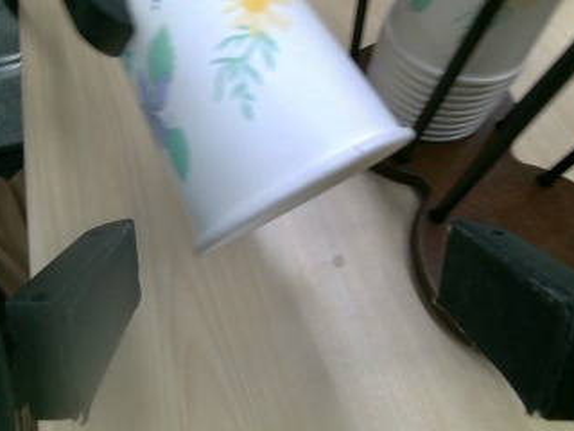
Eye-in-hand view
Measure how much further back the point at (521, 212) is relative to the point at (153, 374).
Answer: roughly 0.037 m
Could you estimate how far the point at (469, 404) is from the camera?
Answer: roughly 0.173 m
does the point at (214, 158) sit further than 0.036 m away from the lens
True or false?
Answer: true
need distance the point at (243, 345) to the point at (521, 212)
Answer: roughly 0.153 m
